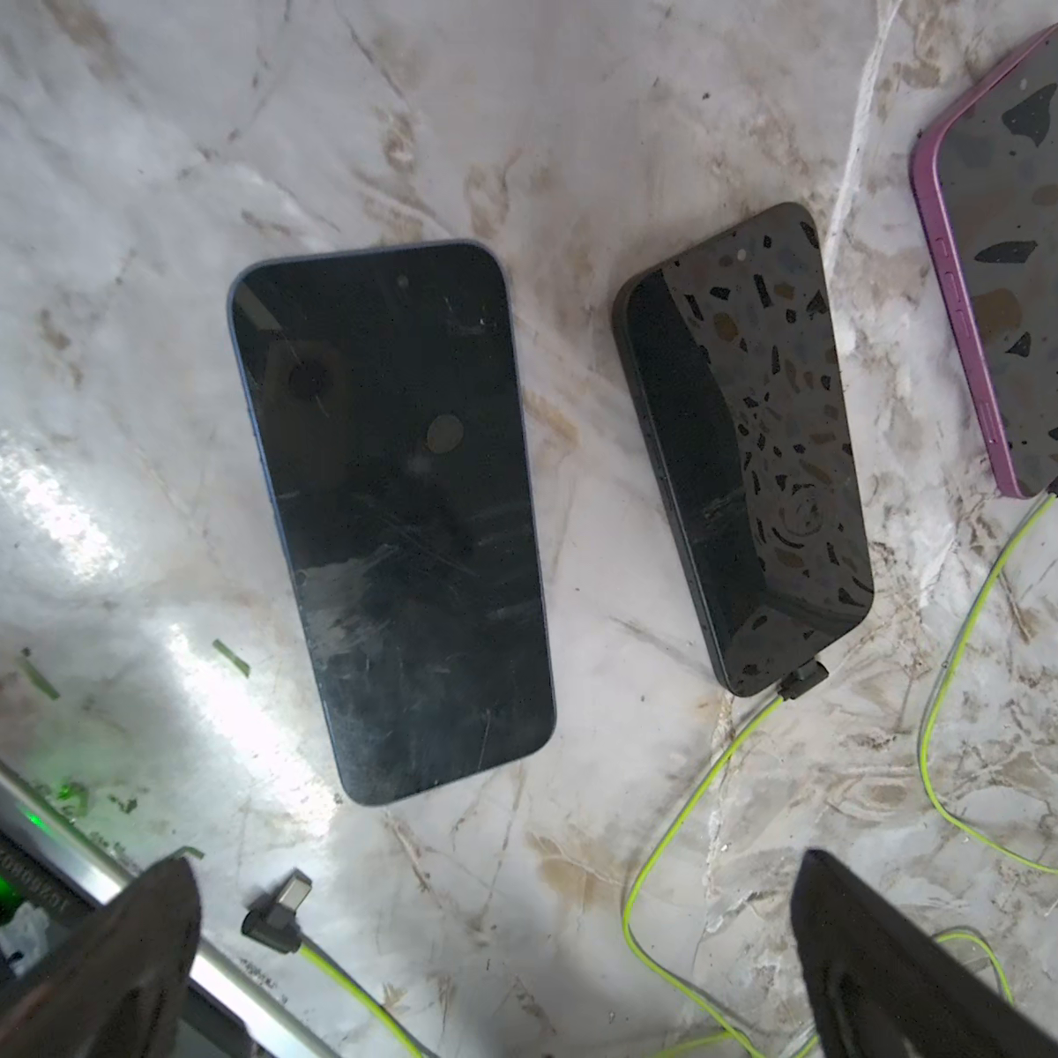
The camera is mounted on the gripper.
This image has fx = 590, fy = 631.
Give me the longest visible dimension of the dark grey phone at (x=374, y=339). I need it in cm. About 14.4 centimetres
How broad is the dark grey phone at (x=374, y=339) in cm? About 6.9 centimetres
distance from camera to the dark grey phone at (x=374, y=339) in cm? About 15.1 centimetres
